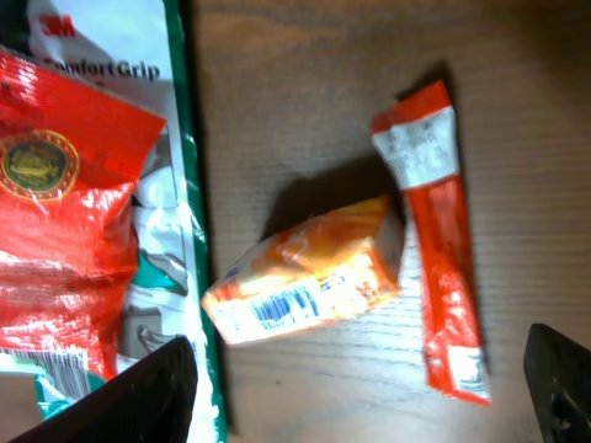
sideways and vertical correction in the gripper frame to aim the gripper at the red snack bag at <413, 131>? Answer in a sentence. The gripper should go 2.3 cm to the right and 3.9 cm up.
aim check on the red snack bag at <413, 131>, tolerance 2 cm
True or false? False
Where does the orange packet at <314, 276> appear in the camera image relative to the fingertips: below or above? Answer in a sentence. The orange packet at <314, 276> appears above the fingertips in the camera image.
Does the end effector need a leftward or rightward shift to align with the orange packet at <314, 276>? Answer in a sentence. To reach the orange packet at <314, 276>, the hand has to go left.
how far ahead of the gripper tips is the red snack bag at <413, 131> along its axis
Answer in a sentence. To be level with the red snack bag at <413, 131>, the gripper must still advance 7.8 cm.
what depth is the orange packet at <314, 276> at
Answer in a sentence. Seen from the camera, the orange packet at <314, 276> lies at a depth of 13.8 cm.
